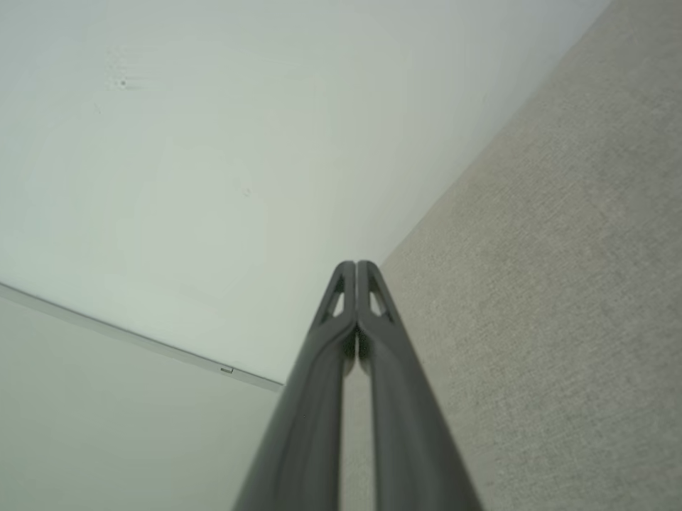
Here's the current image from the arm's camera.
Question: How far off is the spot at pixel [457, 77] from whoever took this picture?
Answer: Estimated at 528 mm.

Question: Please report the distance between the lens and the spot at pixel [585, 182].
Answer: 231 mm or so.

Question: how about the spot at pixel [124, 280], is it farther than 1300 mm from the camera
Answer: No.

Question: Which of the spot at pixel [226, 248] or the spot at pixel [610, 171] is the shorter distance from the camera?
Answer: The spot at pixel [610, 171] is closest.

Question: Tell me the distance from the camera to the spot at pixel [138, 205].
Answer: Maybe 757 mm.

